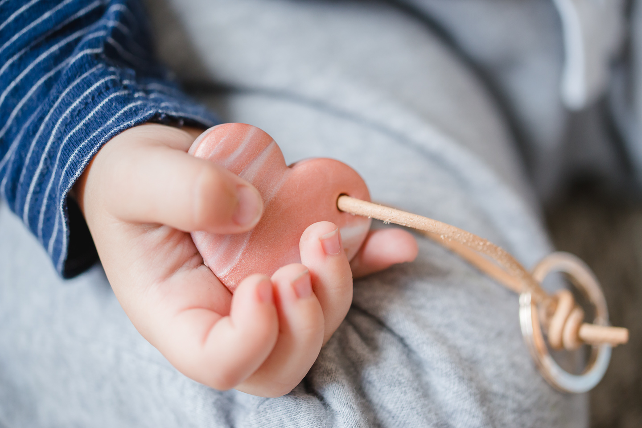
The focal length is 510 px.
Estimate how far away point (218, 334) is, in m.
0.078
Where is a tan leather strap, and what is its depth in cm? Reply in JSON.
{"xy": [501, 272], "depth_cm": 12.4}
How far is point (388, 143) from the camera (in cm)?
14.2
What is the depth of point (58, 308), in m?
0.126
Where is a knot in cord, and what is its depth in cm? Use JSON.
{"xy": [564, 321], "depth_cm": 11.7}
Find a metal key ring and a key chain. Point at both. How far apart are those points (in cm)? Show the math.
Metal key ring: at (537, 335), depth: about 11.5 cm
Key chain: at (353, 223), depth: about 9.7 cm
Gap in the image plane: about 5.0 cm
Depth gap = 11.5 - 9.7 = 1.8 cm
Distance = sqrt(gap in the image plane^2 + depth gap^2) = sqrt(5.0^2 + 1.8^2) = 5.3 cm
